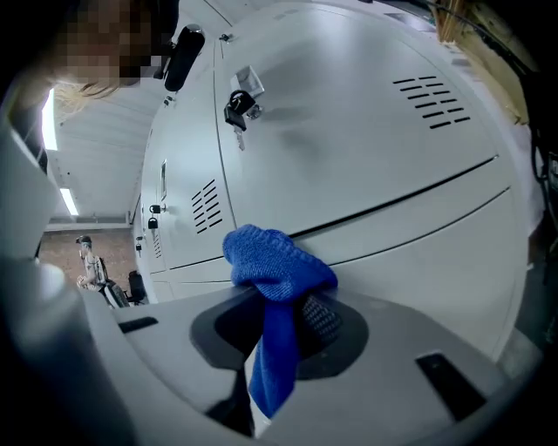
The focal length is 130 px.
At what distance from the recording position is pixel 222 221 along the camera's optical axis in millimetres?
150

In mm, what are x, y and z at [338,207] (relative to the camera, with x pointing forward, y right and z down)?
(92, 42, -8)

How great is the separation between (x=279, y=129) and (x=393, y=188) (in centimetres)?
11.0

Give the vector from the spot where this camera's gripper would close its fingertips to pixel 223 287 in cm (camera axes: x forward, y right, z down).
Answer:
(4.6, -6.8, 3.5)

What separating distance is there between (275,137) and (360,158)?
7.8cm

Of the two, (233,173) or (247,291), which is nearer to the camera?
(247,291)

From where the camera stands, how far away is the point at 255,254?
86mm

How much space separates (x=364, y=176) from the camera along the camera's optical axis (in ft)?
0.275

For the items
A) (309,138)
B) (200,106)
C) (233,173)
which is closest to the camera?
(309,138)

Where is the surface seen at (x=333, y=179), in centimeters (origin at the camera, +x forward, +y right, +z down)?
(9.3, 3.9, -2.9)

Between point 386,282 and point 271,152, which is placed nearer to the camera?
point 386,282

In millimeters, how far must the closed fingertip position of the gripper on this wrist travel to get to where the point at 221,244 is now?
82

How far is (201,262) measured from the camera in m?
0.176

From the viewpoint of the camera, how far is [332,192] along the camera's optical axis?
9.4 cm

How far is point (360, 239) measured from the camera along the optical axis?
88 millimetres

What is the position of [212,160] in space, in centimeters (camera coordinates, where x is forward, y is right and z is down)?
(16.3, -9.5, -8.1)

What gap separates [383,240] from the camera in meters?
0.081

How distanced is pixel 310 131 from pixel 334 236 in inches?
3.56

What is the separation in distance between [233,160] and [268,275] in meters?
0.132

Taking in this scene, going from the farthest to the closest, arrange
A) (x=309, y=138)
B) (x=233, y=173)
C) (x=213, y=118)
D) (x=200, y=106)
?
(x=200, y=106) > (x=213, y=118) > (x=233, y=173) > (x=309, y=138)

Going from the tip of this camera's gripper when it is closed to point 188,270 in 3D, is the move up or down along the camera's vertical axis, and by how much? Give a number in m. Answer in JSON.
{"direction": "down", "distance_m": 0.037}

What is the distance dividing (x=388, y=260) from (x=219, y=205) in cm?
17.8

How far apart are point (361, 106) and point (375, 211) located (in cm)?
8.9

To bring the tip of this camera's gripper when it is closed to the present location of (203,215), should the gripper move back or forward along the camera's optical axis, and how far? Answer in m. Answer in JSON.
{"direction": "forward", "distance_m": 0.063}

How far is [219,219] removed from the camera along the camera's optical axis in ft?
0.504

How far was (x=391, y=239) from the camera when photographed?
0.257 feet

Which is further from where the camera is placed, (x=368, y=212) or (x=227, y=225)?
(x=227, y=225)
